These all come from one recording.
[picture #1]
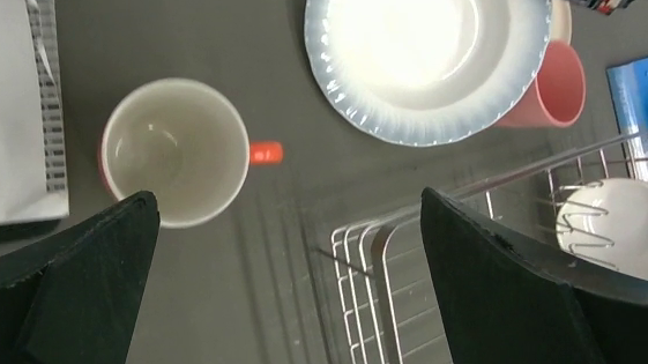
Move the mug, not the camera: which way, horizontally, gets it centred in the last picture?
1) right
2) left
1
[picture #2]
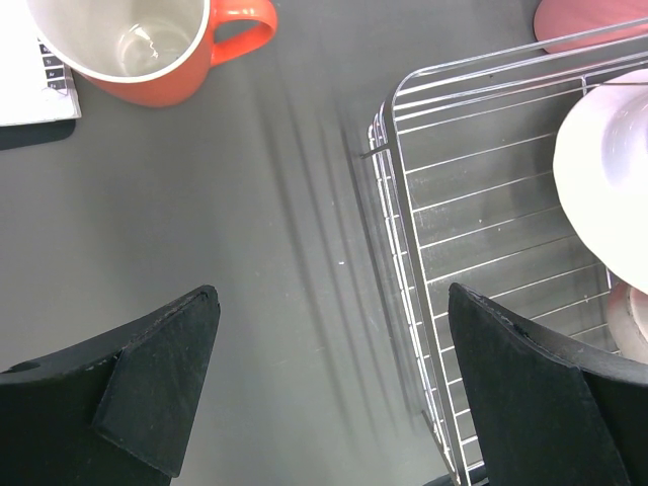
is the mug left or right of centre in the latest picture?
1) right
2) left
2
